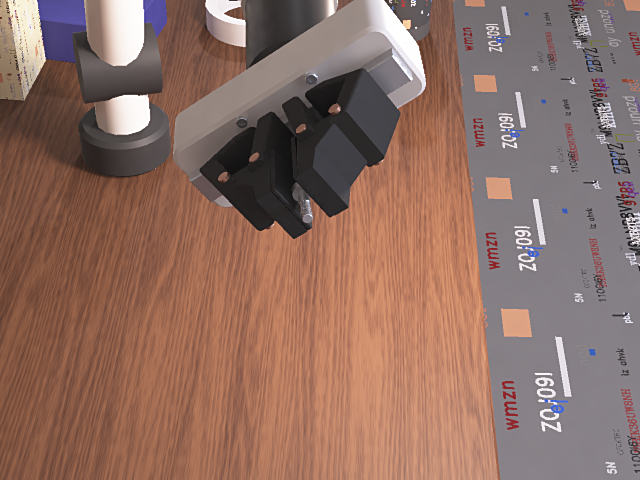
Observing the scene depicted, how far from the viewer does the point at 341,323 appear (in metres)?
0.91

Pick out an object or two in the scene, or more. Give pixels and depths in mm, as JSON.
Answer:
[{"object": "bolt", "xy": [303, 202], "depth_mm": 457}]

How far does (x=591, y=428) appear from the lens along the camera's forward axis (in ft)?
6.17

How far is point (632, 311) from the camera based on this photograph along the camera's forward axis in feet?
6.86

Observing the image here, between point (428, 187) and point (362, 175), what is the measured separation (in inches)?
2.26

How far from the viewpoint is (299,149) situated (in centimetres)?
46.2

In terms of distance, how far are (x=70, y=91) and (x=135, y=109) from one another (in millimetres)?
152

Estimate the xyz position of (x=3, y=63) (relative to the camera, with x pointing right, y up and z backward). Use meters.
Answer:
(-0.284, 0.159, -1.116)

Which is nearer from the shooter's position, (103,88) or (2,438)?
(2,438)

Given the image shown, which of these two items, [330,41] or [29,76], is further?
[29,76]

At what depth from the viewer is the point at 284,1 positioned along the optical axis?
535 millimetres

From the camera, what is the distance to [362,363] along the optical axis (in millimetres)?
878

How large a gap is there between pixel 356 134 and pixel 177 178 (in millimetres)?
600

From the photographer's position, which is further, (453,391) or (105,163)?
(105,163)

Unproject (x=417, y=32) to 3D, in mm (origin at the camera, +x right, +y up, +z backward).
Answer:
(96, 205, -1227)

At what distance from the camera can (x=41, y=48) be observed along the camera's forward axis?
46.40 inches

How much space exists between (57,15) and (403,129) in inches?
13.74

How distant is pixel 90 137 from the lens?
1.03m
